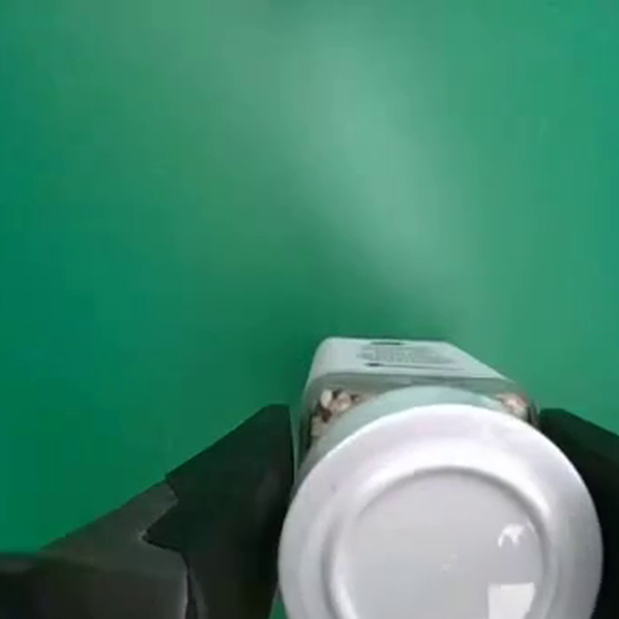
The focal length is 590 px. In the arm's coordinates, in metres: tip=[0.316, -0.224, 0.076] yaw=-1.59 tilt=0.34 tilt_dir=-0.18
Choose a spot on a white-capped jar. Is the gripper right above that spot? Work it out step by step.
White-capped jar: at (442, 541)
Going straight down, the gripper lands at: (421, 430)
Gap right in the picture ~ -0.003 m
Gap up in the picture ~ -0.007 m
Picture right, in the arm's axes = (cos(yaw), sin(yaw)) = (cos(-1.59), sin(-1.59)) = (-0.019, -1.000)
Picture up, in the arm's axes = (-sin(yaw), cos(yaw)) = (1.000, -0.019)
Move = gap right * picture right + gap up * picture up = -0.003 * (-0.019, -1.000) + (-0.007) * (1.000, -0.019) = (-0.007, 0.003) m
Target = tip + move = (0.316, -0.224) + (-0.007, 0.003) = (0.309, -0.221) m
Distance to move = sqrt((-0.007)**2 + 0.003**2) = 0.008 m
Lined up (within 0.02 m)? 0.008 < 0.02, so yes
